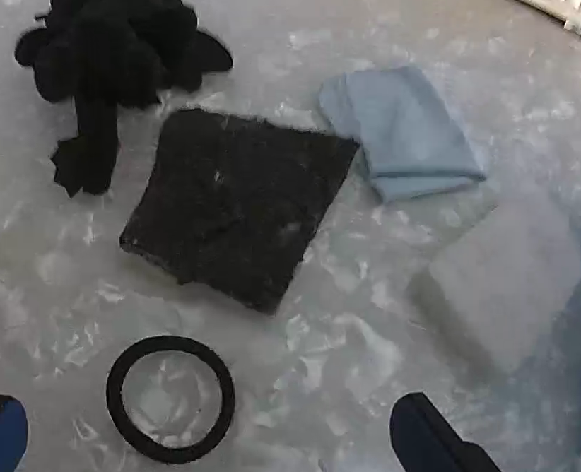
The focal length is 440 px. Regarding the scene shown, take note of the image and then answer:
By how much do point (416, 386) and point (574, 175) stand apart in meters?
0.19

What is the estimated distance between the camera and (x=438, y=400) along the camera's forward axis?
0.537 feet

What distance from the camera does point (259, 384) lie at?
0.519ft

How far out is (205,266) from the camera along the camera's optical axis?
17.3cm

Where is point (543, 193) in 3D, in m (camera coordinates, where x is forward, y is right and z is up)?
(0.231, 0.156, 0.028)

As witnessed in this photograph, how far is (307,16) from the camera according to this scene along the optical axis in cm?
28.2

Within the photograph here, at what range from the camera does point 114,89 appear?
18.4 centimetres

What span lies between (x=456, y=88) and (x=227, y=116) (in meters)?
0.16

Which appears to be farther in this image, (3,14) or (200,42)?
(3,14)

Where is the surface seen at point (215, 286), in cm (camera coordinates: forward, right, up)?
(16.9, -2.9, -2.0)

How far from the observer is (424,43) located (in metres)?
0.29

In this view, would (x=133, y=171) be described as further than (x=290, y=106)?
No

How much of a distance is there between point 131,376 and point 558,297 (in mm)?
196

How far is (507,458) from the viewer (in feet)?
0.51

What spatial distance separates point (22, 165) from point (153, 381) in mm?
136

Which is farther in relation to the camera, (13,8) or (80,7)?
(13,8)

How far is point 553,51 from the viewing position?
1.078 ft

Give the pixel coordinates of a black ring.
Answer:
(170, 399)
